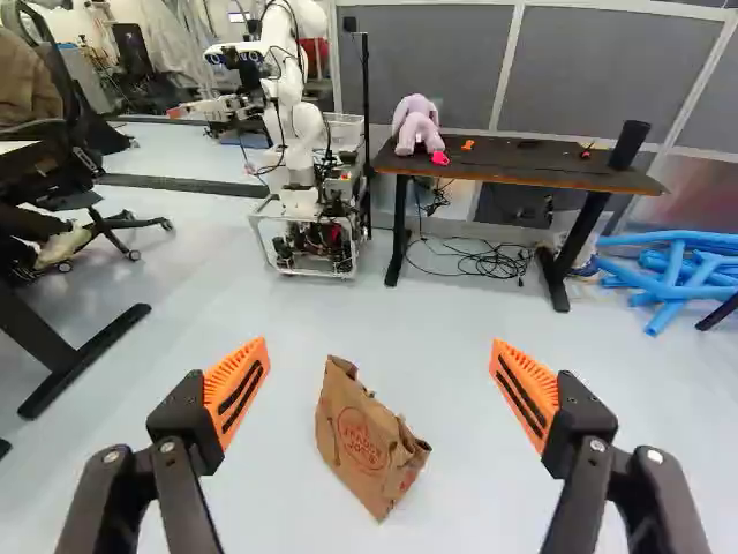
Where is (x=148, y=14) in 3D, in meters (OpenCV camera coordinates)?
(-3.857, -4.526, 4.319)

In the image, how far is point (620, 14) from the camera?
3.427ft

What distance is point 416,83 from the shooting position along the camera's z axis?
53.33 inches

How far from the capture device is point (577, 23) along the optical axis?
110.1 cm

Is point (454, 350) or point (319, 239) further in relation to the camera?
point (319, 239)

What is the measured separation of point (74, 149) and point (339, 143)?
122.9 cm

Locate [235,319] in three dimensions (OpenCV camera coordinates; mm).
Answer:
(-677, 150, 1290)

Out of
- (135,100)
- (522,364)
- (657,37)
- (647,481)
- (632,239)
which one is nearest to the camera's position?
(647,481)

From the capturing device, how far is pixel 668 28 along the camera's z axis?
1.035 m

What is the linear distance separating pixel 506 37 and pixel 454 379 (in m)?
1.480

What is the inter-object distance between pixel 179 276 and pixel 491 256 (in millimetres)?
1802

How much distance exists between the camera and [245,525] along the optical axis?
0.743 m

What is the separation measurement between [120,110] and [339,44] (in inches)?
245.80

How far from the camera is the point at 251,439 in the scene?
906mm

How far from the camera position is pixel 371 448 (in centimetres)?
71.3

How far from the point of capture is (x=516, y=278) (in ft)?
4.963

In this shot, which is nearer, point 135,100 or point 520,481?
point 520,481

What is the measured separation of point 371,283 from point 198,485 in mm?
1391

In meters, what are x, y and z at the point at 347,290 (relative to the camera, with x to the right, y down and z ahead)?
(-0.168, 0.016, 1.438)

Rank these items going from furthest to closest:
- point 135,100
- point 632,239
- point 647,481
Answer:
1. point 135,100
2. point 632,239
3. point 647,481

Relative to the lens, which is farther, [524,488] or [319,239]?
[319,239]

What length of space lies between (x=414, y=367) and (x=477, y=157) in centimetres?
90.1

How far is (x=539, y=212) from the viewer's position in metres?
1.312
